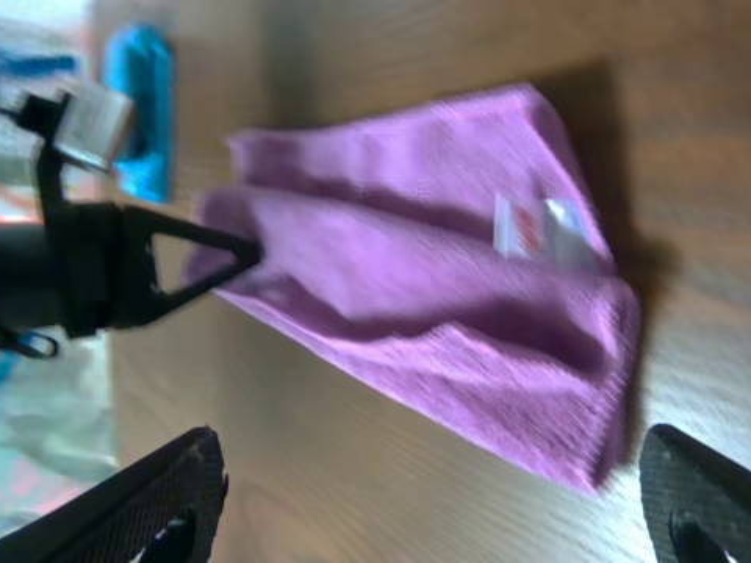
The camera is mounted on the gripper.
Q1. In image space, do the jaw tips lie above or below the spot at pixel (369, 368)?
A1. below

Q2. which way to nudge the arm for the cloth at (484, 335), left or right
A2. right

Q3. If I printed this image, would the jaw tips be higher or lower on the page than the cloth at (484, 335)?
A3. lower

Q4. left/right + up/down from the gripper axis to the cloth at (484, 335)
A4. 2.1 centimetres right and 2.5 centimetres down

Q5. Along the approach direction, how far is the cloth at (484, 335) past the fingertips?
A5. 9.0 centimetres

